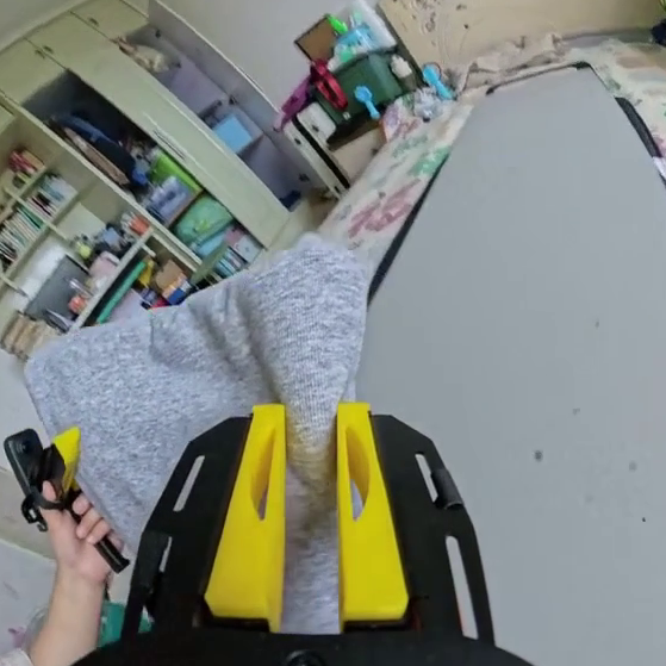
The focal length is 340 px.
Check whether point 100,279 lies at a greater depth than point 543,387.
yes
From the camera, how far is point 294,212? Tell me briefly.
Point 294,212 sits about 3.78 m away.
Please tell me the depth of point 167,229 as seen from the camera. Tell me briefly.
2.97 m, roughly.
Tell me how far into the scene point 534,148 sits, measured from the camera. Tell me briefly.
I'd estimate 0.80 m.
